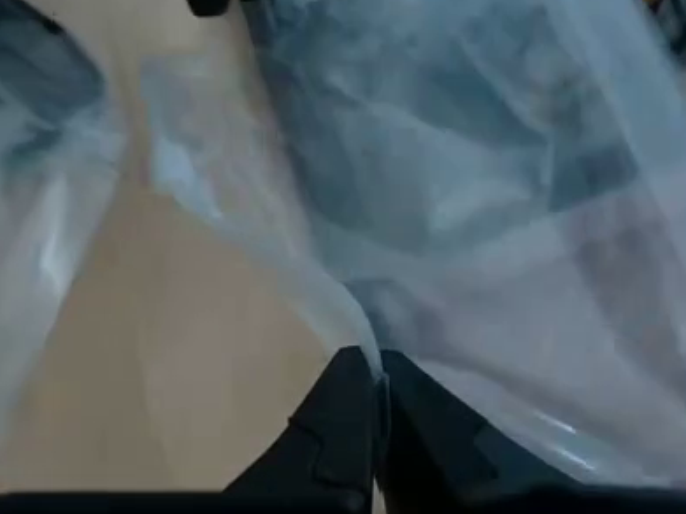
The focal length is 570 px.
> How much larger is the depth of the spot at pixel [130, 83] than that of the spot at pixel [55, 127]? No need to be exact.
0.04 m.
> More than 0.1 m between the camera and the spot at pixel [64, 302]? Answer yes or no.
Yes.
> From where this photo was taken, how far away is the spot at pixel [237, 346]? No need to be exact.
0.28 m.
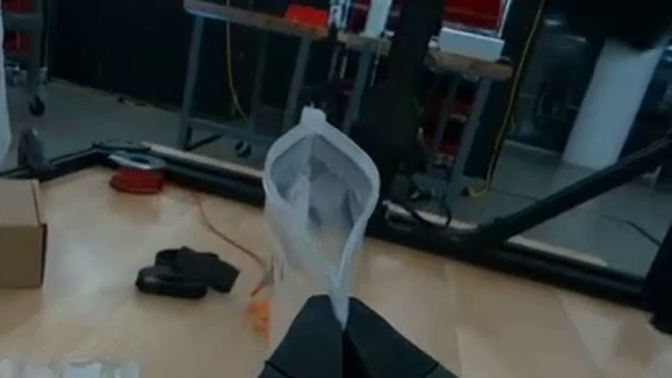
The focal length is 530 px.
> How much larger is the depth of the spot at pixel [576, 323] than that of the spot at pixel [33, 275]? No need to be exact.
0.19 m.
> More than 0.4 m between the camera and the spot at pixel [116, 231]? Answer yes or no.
Yes.
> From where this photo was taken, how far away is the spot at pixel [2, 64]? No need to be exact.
1.35 m.
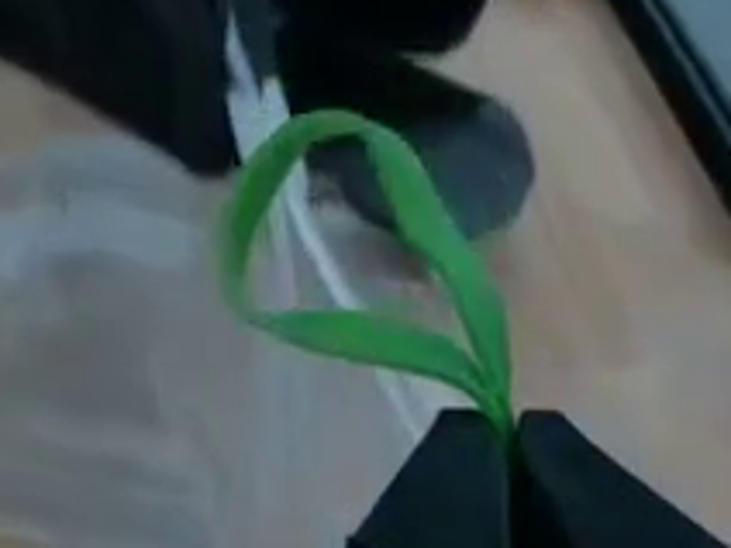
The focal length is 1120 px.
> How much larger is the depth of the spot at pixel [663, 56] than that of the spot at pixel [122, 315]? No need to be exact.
0.19 m.
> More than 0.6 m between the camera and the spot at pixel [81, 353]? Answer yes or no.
No.
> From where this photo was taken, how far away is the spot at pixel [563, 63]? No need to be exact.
0.54 m.
